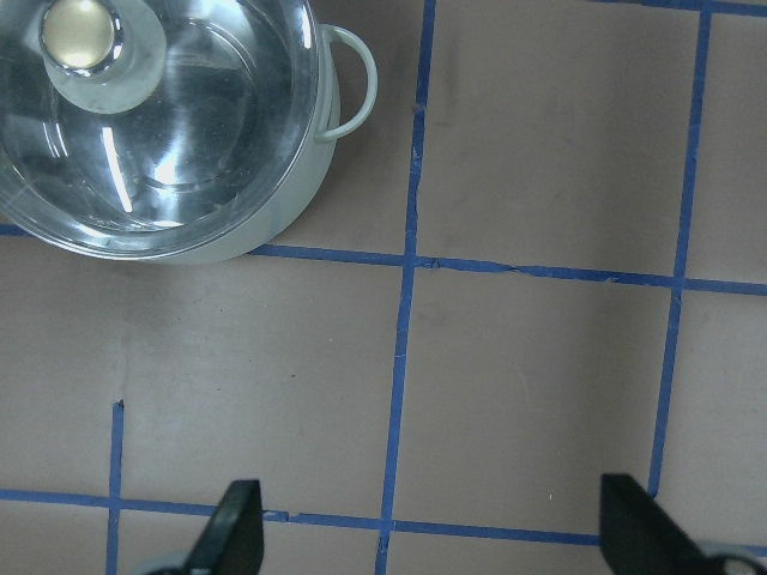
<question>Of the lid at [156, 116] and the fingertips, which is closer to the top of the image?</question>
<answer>The lid at [156, 116] is closer to the top edge than the fingertips.</answer>
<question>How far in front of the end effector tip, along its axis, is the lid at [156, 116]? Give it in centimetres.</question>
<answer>That'd be 20.4 cm.</answer>
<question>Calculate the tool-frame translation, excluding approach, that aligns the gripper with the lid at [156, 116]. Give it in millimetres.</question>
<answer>Shift 159 mm to the left and 146 mm up.</answer>
